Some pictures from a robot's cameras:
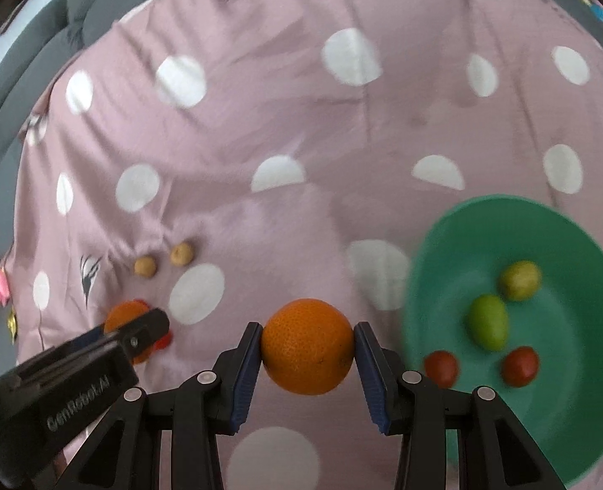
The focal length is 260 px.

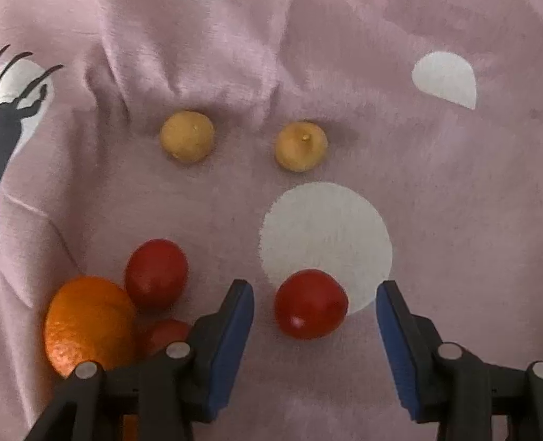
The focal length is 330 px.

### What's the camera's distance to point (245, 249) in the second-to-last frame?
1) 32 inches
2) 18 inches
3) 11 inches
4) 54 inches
3)

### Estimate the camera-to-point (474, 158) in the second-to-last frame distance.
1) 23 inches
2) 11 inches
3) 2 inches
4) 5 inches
2)

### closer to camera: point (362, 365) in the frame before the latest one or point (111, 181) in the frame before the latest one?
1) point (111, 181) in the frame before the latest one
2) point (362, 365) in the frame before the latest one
2)

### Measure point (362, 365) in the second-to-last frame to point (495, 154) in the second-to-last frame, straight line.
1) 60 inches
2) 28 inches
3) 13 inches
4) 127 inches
3)

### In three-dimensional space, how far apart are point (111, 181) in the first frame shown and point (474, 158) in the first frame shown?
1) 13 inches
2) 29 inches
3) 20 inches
3)

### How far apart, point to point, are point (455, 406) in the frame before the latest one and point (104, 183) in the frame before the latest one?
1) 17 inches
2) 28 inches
1)

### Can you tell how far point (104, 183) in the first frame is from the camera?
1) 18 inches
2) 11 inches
2)

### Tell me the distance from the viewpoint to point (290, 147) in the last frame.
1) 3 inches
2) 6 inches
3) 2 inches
2)

